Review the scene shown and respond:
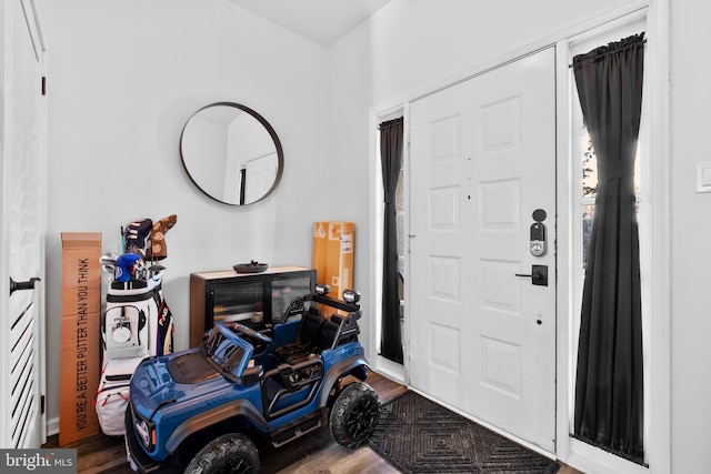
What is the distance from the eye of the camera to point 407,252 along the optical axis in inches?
104

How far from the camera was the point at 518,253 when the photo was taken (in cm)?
197

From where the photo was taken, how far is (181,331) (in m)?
2.57

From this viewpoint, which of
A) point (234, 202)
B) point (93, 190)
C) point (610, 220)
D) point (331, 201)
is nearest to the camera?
point (610, 220)

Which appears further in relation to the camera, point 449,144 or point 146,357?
point 449,144

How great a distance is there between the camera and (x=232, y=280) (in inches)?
97.0

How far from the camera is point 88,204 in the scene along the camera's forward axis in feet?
7.13

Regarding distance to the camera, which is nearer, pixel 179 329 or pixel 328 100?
pixel 179 329

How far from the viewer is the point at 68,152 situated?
2.11m

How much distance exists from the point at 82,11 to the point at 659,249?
3.49 m

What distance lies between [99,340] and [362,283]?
6.25ft

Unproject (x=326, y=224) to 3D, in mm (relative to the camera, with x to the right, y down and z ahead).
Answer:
(-272, -113, 3115)

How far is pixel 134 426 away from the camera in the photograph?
4.91 feet

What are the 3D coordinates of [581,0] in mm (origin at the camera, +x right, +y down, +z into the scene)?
(1153, -1207, 1719)

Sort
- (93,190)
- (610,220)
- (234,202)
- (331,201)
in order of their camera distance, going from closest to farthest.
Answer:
(610,220) → (93,190) → (234,202) → (331,201)

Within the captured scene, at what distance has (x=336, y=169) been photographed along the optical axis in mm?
3346

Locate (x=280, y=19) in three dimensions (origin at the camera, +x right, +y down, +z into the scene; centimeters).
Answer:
(-66, -192, 297)

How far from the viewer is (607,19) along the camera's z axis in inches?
64.3

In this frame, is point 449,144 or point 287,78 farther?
point 287,78

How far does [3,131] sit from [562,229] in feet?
7.62

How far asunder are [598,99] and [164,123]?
2.74 meters

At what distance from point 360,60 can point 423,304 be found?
222 cm

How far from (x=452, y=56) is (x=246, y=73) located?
66.8 inches
